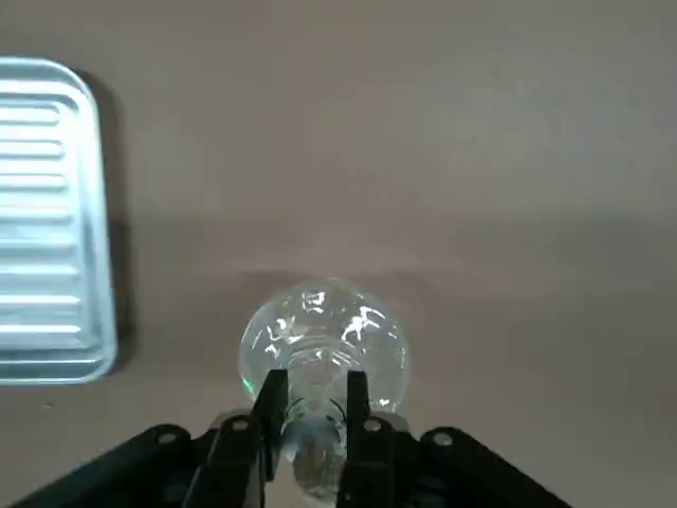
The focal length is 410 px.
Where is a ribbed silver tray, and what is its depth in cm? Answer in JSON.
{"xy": [57, 322], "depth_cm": 26.9}
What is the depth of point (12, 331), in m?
0.269
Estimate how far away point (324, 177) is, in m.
0.263
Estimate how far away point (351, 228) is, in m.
0.270
